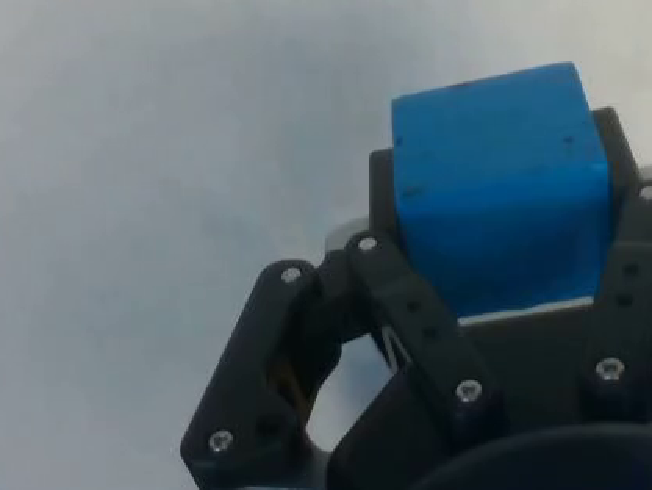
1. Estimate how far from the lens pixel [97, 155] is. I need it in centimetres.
Depth: 41.4 centimetres.
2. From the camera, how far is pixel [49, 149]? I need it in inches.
The camera is 16.3 inches from pixel [49, 149].
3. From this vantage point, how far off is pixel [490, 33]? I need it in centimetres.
I'd say 36.6 centimetres.
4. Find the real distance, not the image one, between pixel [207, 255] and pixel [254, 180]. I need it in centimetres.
It comes to 4.9 centimetres.
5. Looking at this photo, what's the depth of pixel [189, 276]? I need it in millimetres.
Looks like 452 millimetres.
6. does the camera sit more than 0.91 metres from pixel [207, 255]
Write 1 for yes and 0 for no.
0
